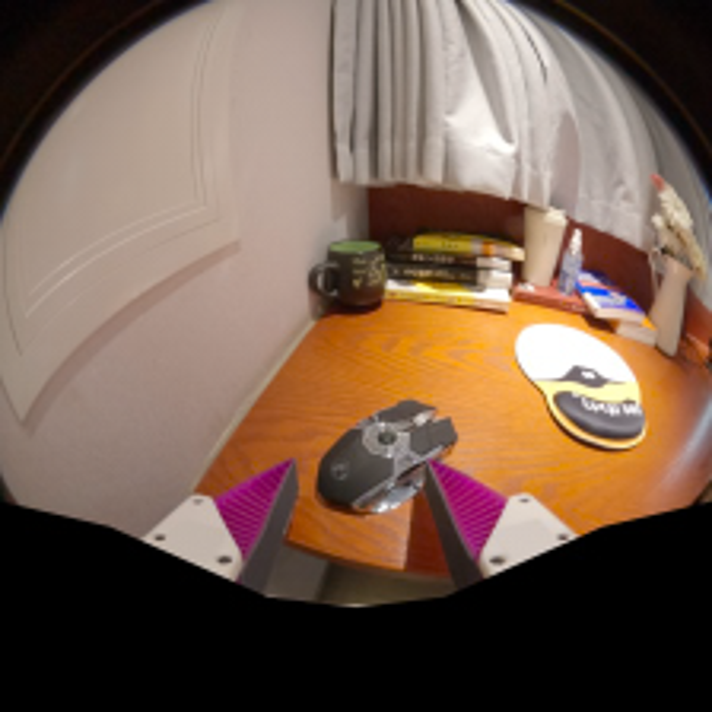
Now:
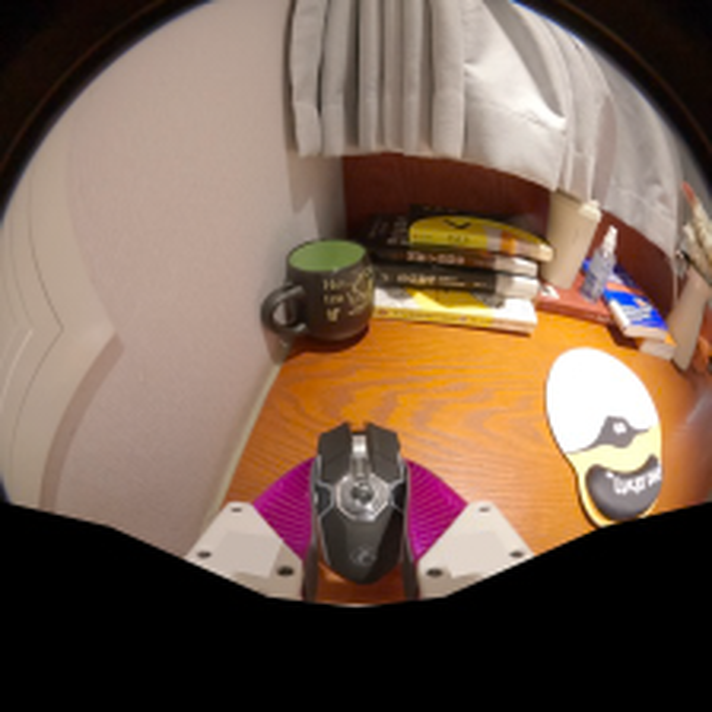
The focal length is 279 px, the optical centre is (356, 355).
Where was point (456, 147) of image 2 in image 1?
[437, 176]
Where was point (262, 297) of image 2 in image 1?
[310, 266]
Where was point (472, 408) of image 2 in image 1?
[453, 347]
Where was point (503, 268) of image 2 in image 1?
[483, 265]
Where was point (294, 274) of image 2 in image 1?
[332, 256]
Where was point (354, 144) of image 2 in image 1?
[375, 177]
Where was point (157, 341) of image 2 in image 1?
[254, 259]
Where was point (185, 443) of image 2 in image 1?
[252, 331]
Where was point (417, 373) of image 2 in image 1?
[415, 328]
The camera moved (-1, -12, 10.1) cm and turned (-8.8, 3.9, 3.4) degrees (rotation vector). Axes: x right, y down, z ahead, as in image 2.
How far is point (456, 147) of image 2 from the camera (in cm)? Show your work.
Same point in image 1: (437, 176)
Lens distortion: too large to triangulate
Estimated depth ≈ 18.2 cm
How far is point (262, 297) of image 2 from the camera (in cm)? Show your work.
Same point in image 1: (310, 266)
Lens distortion: small
With the camera's turn undone = (310, 266) rotated by (8.8, -3.9, -3.4) degrees = (280, 218)
Disparity in y = 218 − 297 = -79 px
Pixels from centre = 218 − 355 = -137 px
Depth = (focal length × move down − pixels from centre × move ahead) ÷ disparity = (279 × (-12) − (-137) × 10.1) ÷ (-79) = (-3348 − (-1383.7)) ÷ (-79) = -1964.3 ÷ (-79) = 24.9 cm
